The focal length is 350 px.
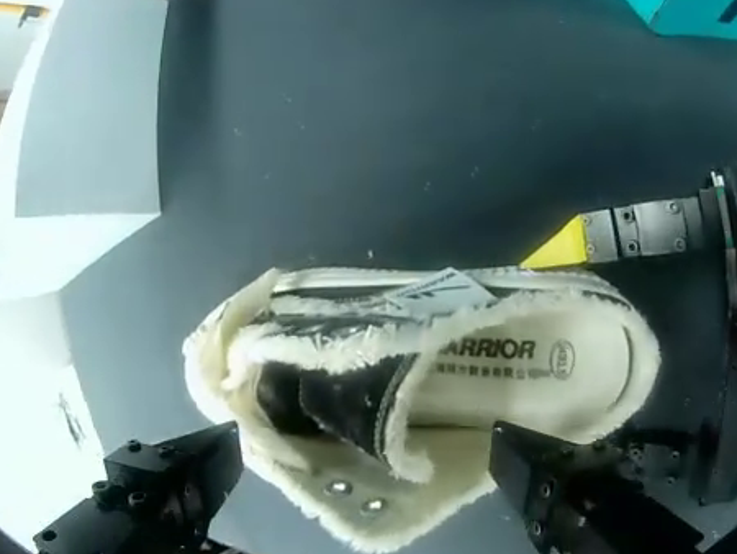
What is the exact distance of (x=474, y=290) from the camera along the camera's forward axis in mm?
132

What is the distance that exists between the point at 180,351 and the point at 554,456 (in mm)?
297

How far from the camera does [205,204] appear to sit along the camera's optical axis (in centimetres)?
24.5

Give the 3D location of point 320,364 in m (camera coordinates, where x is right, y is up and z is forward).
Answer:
(-0.014, -0.026, 0.101)

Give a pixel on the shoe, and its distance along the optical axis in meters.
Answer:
(402, 397), 0.115 meters

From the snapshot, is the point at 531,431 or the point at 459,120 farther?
the point at 459,120

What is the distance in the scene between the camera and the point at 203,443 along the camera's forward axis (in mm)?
81

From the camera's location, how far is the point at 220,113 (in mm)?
233

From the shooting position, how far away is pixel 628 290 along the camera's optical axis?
0.142 m

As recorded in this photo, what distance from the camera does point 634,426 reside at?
0.460 feet

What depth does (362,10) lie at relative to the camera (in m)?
0.184

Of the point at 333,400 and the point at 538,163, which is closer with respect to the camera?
the point at 333,400

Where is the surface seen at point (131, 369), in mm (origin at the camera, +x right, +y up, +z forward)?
(-271, -100, 318)

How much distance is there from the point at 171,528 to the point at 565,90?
0.238m

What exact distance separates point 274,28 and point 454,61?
0.475 feet

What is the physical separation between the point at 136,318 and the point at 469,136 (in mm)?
341

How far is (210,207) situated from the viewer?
0.797ft

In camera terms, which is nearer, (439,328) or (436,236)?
(439,328)
